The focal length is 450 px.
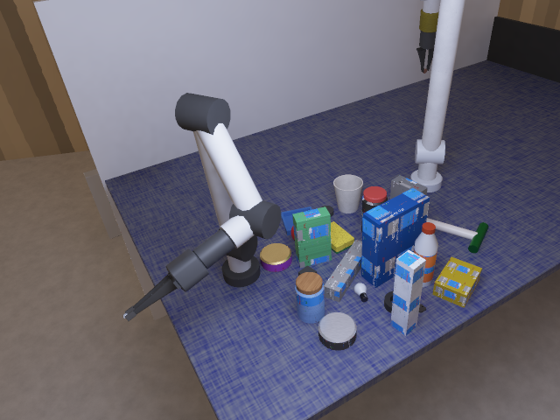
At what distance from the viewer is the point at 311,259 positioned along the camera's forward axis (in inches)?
47.22

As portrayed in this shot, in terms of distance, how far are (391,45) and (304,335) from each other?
4.795 feet

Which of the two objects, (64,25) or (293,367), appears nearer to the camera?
(293,367)

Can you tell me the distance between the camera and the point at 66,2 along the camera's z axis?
1.342m

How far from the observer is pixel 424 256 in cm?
105.7

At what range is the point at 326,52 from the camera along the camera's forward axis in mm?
1845

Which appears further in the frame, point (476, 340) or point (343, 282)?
point (476, 340)

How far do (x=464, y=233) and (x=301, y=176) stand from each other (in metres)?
0.582

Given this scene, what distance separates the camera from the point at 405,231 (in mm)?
1080

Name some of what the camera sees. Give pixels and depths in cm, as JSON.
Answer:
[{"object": "box", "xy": [407, 291], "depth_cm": 92.8}, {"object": "cup", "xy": [348, 197], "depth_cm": 133.4}, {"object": "bottle", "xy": [427, 250], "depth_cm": 104.4}]

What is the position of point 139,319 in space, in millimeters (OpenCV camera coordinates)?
(-642, 504, 2117)

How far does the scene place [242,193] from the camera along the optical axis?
0.913 m

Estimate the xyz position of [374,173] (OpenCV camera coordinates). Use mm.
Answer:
(328, -125, 1548)

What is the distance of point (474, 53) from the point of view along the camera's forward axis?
2.272 meters

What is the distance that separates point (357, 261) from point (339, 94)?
1046 mm

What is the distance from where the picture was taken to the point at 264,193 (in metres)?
1.507

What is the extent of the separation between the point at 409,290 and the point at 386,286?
0.210 meters

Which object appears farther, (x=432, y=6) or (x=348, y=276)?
(x=432, y=6)
